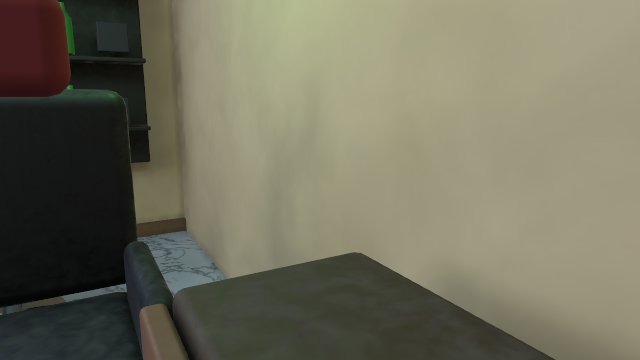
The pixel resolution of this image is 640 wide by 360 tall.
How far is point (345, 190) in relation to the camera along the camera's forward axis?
1.301 m

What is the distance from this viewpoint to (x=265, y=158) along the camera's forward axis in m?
1.842

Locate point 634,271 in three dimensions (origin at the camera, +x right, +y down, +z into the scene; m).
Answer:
(0.466, 0.136, 0.627)

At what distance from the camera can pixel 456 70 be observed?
88.2cm

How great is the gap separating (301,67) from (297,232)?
61.5 cm

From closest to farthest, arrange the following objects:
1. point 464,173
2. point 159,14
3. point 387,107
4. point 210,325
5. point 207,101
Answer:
1. point 210,325
2. point 464,173
3. point 387,107
4. point 207,101
5. point 159,14

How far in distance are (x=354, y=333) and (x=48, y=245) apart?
3.255 ft

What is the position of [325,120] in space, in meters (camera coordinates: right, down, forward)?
(0.018, -0.192, 1.366)

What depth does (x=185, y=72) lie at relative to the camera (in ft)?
9.825

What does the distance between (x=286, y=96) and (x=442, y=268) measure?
2.998 feet

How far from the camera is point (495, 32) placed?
793 mm

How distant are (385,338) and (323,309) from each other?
0.101 m

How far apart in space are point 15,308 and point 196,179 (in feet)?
4.297

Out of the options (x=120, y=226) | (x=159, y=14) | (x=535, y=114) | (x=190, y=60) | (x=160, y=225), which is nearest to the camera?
(x=535, y=114)

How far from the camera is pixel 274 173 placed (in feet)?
5.810

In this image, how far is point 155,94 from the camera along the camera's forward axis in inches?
126.99

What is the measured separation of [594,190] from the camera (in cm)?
66.5

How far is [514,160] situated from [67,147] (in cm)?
108.5

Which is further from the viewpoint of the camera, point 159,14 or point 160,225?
point 160,225

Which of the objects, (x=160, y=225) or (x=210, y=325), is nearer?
(x=210, y=325)

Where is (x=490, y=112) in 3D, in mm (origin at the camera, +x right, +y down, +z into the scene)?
(330, -131, 819)

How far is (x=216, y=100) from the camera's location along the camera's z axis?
240.1 centimetres

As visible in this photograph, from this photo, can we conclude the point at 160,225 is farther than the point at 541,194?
Yes
